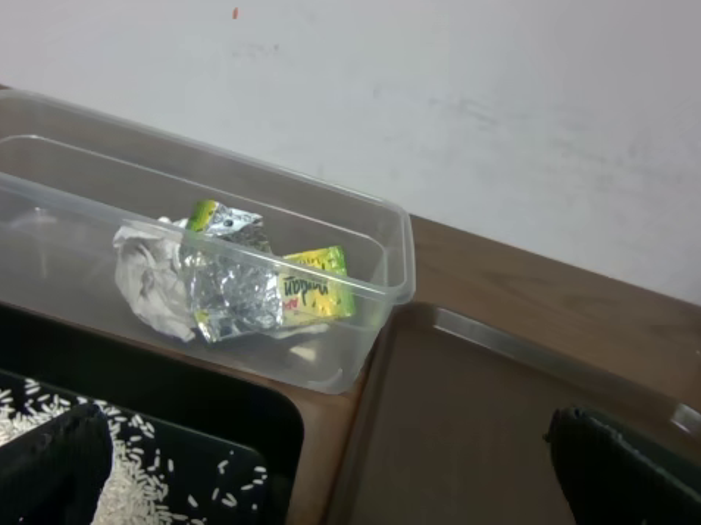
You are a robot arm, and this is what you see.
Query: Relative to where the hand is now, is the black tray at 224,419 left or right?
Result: left
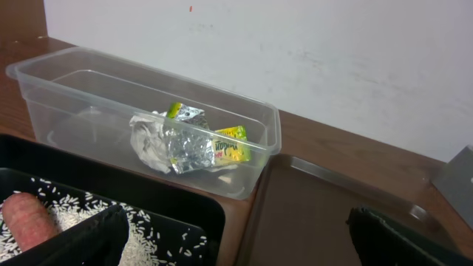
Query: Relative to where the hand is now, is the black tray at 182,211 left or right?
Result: left
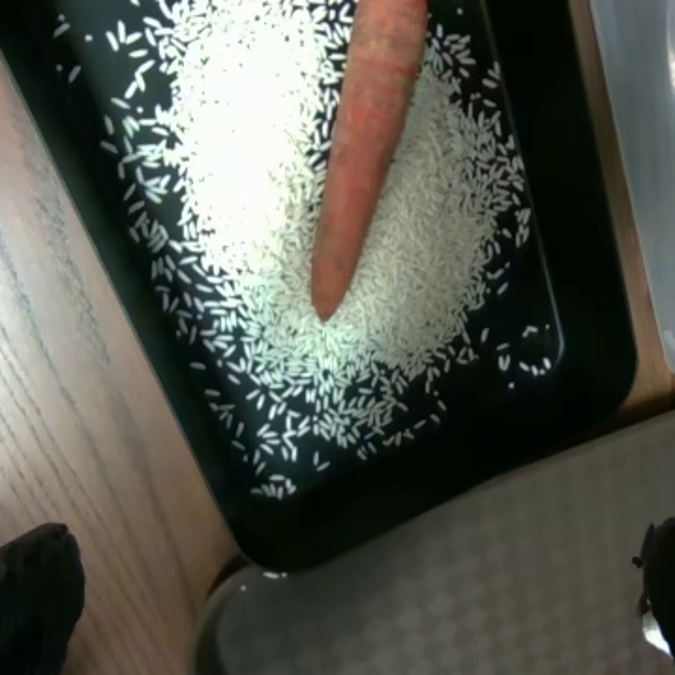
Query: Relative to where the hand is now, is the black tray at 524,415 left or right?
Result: right
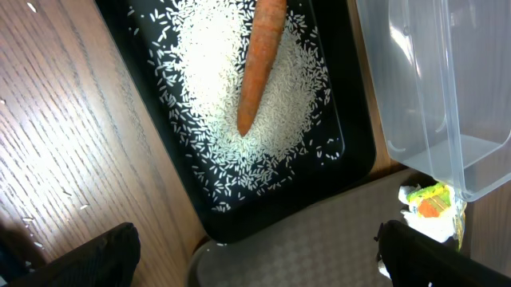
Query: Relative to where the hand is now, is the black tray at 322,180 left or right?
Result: right
